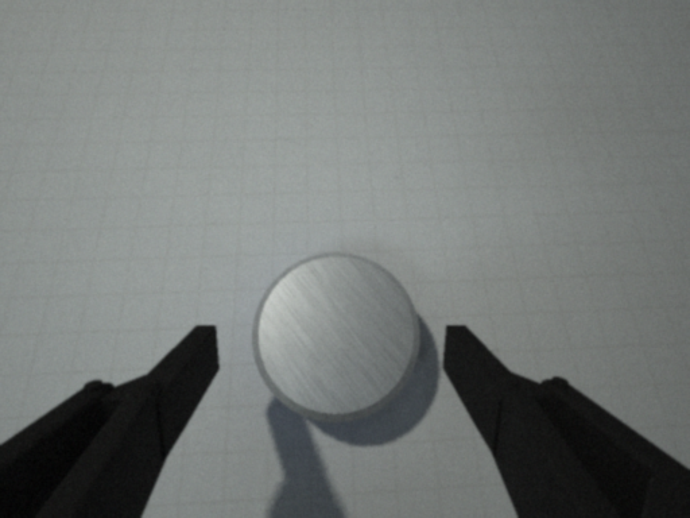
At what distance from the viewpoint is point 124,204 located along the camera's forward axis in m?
0.234

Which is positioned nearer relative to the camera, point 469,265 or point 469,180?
point 469,265

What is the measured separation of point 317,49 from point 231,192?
14.4 cm

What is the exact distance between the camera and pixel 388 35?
11.57 inches

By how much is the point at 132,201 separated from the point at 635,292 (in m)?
0.331

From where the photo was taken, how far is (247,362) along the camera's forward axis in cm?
20.3

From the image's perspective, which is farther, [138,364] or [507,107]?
[507,107]

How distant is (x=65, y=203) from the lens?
0.233 metres

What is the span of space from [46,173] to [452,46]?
31.8 centimetres

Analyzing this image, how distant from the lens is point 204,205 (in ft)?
0.773

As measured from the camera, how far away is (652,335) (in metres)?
0.214

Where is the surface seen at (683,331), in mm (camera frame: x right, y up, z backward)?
(207, -44, -216)

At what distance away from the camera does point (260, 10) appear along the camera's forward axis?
30.0cm

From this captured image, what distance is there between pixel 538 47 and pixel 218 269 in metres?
0.310

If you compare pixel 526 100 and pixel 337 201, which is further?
pixel 526 100

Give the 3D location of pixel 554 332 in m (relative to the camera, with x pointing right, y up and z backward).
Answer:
(0.127, -0.044, -0.213)

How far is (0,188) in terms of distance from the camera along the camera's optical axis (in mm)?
236
